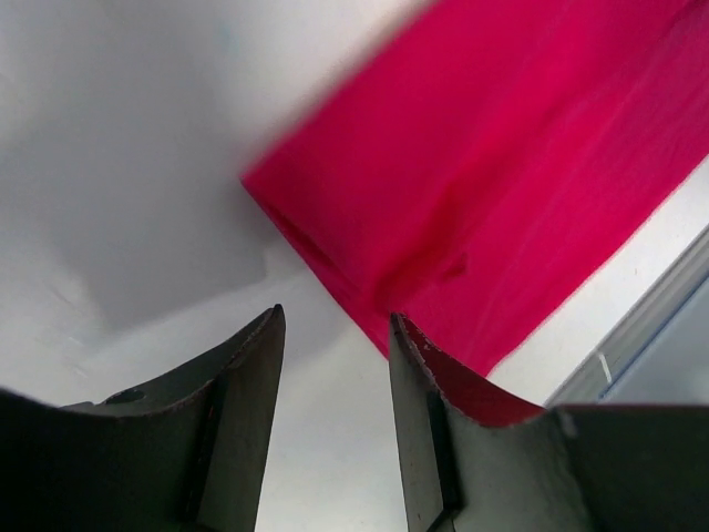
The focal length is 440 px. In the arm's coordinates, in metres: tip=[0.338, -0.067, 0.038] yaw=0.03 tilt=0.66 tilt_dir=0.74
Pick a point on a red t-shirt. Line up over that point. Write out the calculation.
Red t-shirt: at (476, 166)
Where the gripper would land: (299, 282)
Error right in the picture ≈ 0.083 m
Error up in the picture ≈ 0.039 m
Picture right, in the arm's axes = (cos(yaw), sin(yaw)) = (cos(0.03), sin(0.03)) = (1.000, 0.030)
Picture up, in the arm's axes = (-sin(yaw), cos(yaw)) = (-0.030, 1.000)
Move = error right × picture right + error up × picture up = 0.083 × (1.000, 0.030) + 0.039 × (-0.030, 1.000) = (0.082, 0.041) m
New position = tip + move = (0.338, -0.067) + (0.082, 0.041) = (0.420, -0.026) m
Length of the move = √(0.082² + 0.041²) = 0.092 m
Lined up already (within 0.02 m)? 0.092 ≥ 0.02, so no
